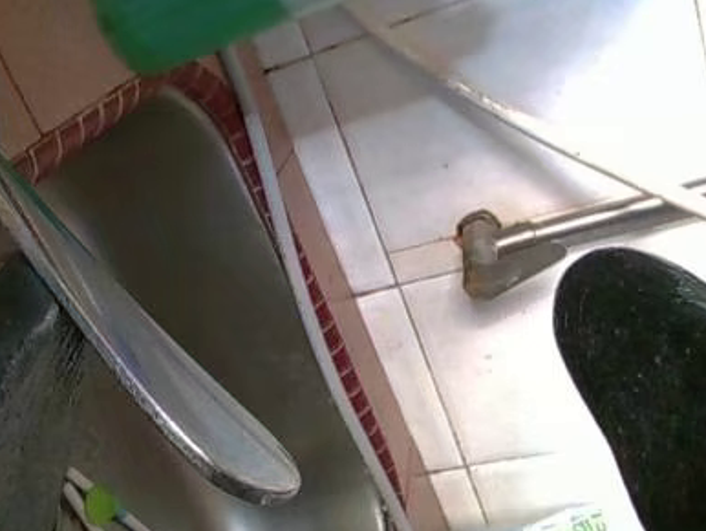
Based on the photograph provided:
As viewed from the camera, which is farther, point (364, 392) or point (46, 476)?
point (364, 392)

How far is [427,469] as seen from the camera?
66.6 cm

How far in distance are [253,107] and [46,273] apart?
371 millimetres

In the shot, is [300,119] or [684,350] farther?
[300,119]

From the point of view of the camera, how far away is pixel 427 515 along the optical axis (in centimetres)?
63.3

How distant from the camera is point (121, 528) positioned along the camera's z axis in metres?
0.492

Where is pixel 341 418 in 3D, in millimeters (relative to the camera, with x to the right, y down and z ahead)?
(-10, 109, 532)

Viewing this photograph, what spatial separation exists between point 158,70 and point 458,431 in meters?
0.426

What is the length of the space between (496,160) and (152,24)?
0.929 ft

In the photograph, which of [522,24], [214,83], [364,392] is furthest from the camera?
[364,392]

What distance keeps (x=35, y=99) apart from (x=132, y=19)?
0.230ft

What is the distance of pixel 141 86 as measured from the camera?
0.338 m

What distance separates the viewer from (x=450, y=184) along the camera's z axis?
0.532 metres

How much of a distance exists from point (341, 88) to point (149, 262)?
178mm

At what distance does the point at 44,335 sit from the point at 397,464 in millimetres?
551

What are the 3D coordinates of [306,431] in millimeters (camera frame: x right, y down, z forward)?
(-36, 121, 542)

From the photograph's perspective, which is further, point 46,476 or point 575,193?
point 575,193

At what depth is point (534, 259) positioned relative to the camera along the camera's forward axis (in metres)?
0.486

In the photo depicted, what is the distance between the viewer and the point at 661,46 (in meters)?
0.473

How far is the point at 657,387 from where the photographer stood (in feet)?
0.279

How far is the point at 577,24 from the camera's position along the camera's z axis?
0.470m

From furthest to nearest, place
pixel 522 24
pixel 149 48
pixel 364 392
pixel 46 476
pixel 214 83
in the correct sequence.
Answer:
pixel 364 392
pixel 522 24
pixel 214 83
pixel 149 48
pixel 46 476

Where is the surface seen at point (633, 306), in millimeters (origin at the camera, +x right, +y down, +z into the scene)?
(33, 5, 90)
